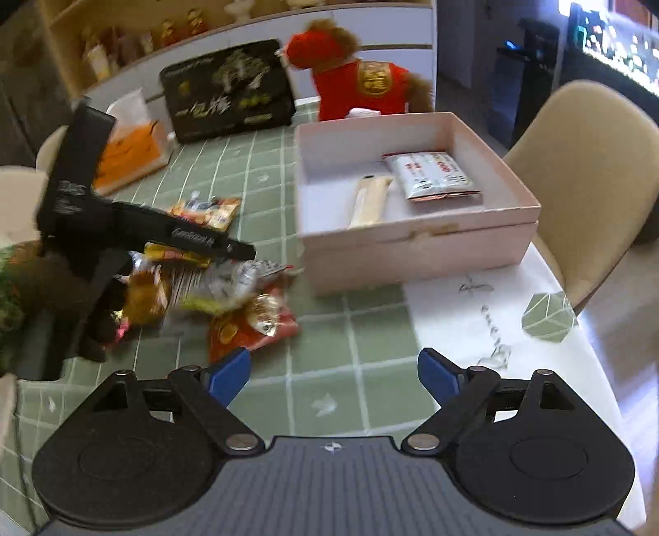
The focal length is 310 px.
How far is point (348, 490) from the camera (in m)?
0.04
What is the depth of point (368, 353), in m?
0.22
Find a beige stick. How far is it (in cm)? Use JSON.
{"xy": [368, 200], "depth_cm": 30.3}
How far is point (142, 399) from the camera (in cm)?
6.6
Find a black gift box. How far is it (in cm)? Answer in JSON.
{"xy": [228, 89], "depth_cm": 42.8}
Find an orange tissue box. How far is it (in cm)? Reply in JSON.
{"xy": [127, 157], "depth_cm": 40.4}
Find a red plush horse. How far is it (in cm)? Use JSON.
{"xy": [354, 78], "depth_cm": 37.6}
